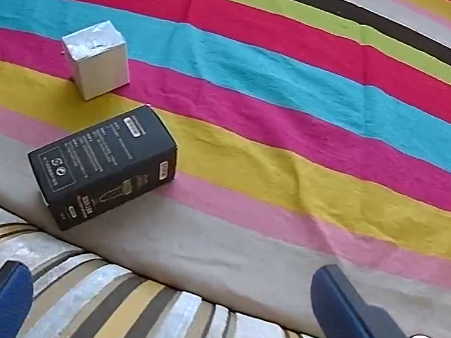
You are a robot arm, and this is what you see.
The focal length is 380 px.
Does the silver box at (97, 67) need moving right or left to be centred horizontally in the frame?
Right.
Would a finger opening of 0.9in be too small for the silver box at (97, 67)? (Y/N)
Y.
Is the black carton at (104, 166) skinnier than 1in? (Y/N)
N.
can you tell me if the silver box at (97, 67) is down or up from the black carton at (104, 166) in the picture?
Up.
